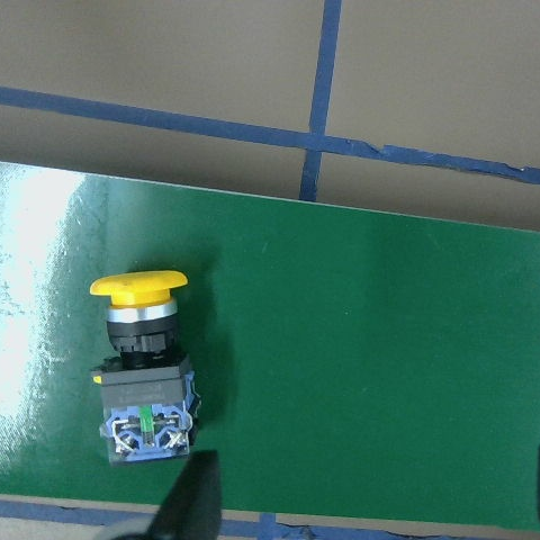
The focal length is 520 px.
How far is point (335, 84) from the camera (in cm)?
31.5
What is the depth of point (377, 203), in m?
0.321
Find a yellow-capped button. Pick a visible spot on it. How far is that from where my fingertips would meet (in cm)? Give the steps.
Where the fingertips would meet: at (374, 458), depth ~ 16.0 cm
Yellow-capped button: at (137, 289), depth ~ 22.3 cm
Forward = object depth - fingertip depth = 22.3 - 16.0 = 6.3 cm
Right of the fingertips ~ -9.6 cm
Down from the fingertips ~ -4.9 cm
Straight-line distance = sqrt(forward**2 + right**2 + down**2) = sqrt(6.3**2 + (-9.6)**2 + (-4.9)**2) = 12.5 cm
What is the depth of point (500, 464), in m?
0.264
